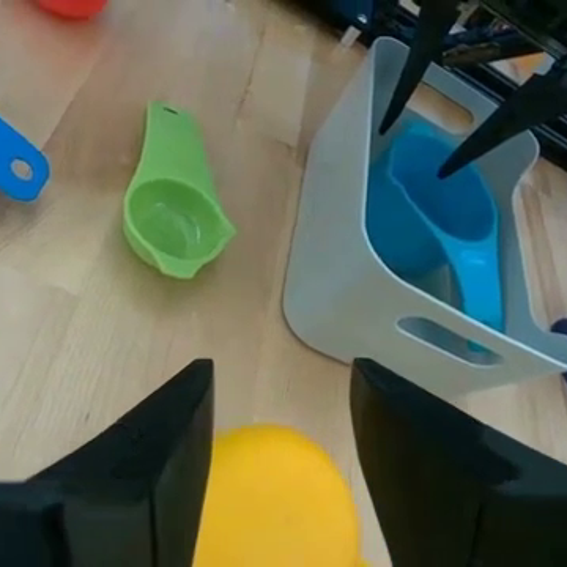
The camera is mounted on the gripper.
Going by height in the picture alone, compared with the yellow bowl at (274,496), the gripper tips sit higher.
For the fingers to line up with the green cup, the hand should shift 4.2 cm left.
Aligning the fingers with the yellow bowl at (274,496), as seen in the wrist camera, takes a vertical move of 7.6 cm down.
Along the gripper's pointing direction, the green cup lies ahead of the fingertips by 16.9 cm.
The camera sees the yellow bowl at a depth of 18.1 cm.
